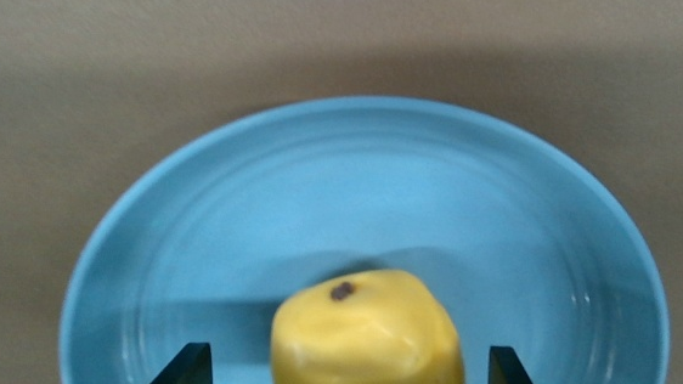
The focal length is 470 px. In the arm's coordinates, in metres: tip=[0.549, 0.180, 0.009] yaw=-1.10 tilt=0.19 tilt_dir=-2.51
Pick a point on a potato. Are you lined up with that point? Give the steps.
Potato: pixel (369, 371)
Spot straight below the gripper: (354, 355)
Error right in the image ~ 0.005 m
Error up in the image ~ 0.014 m, ignoring height (the point only appears below the landing spot because of the viewpoint)
Image right, in the arm's axes = (cos(yaw), sin(yaw)) = (cos(-1.10), sin(-1.10)) = (0.454, -0.891)
Image up, in the arm's axes = (-sin(yaw), cos(yaw)) = (0.891, 0.454)
Move = error right * image right + error up * image up = 0.005 * (0.454, -0.891) + 0.014 * (0.891, 0.454) = (0.015, 0.002) m
Target = tip + move = (0.549, 0.180) + (0.015, 0.002) = (0.564, 0.182) m
Distance to move = sqrt(0.015**2 + 0.002**2) = 0.015 m
Lined up (within 0.02 m)? 0.015 < 0.02, so yes
